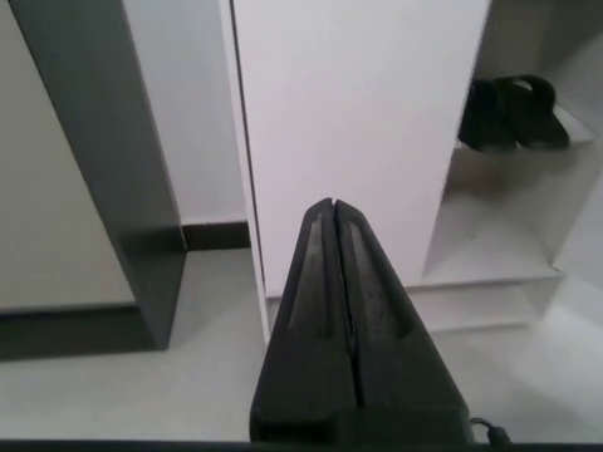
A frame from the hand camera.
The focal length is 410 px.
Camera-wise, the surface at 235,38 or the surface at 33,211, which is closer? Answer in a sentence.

That's the surface at 235,38.

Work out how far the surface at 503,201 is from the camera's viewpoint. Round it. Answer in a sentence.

The surface at 503,201 sits about 80 cm away.

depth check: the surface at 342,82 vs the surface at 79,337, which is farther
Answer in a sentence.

The farther one is the surface at 79,337.

